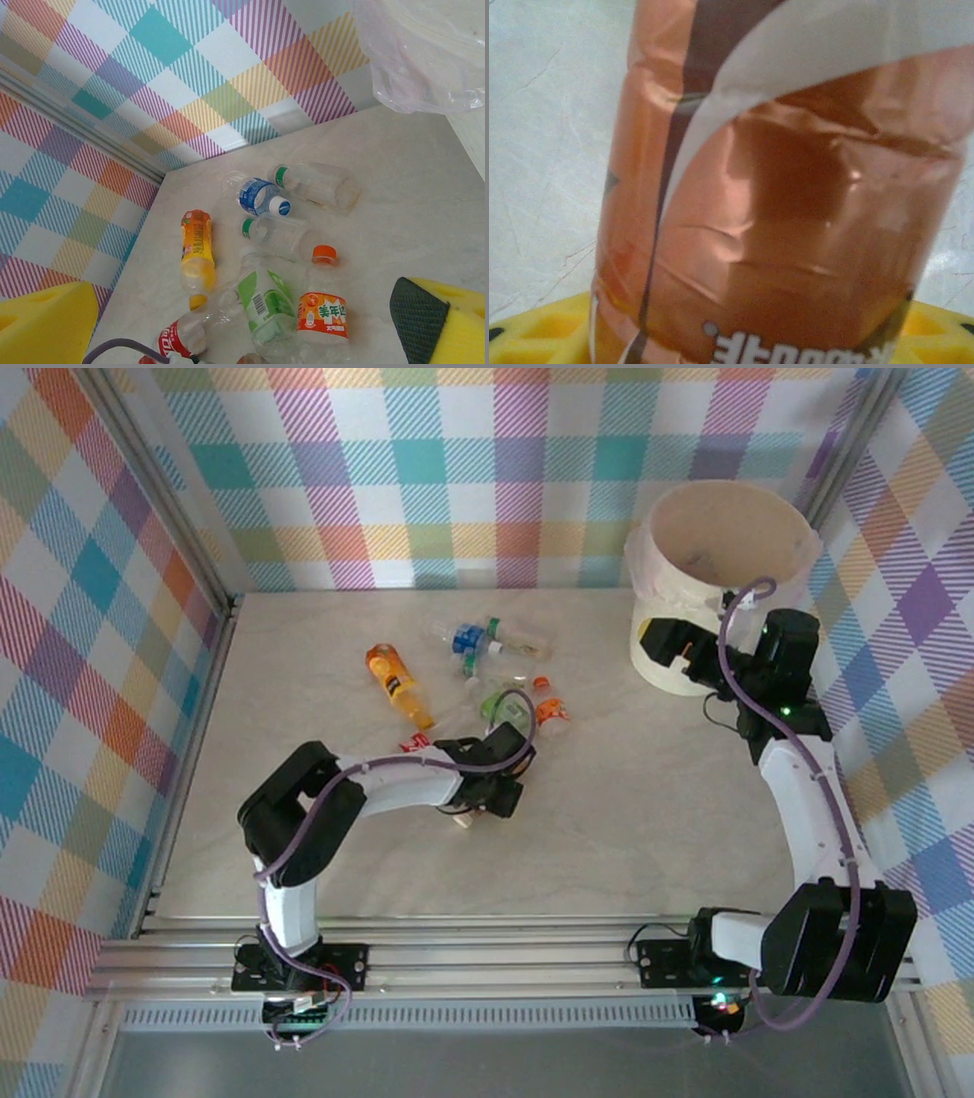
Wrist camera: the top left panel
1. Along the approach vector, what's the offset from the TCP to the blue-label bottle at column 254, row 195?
The gripper's remaining advance to be level with the blue-label bottle at column 254, row 195 is 369 millimeters.
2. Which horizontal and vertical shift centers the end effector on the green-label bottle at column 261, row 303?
Aligning the claw with the green-label bottle at column 261, row 303 in the gripper frame takes 27 millimeters right and 233 millimeters down.
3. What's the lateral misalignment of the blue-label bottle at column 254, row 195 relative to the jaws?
The off-center distance of the blue-label bottle at column 254, row 195 from the gripper centerline is 22 millimeters right.
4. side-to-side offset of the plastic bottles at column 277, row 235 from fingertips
I need to move sideways to line up with the plastic bottles at column 277, row 235, and the move is 52 millimeters right.
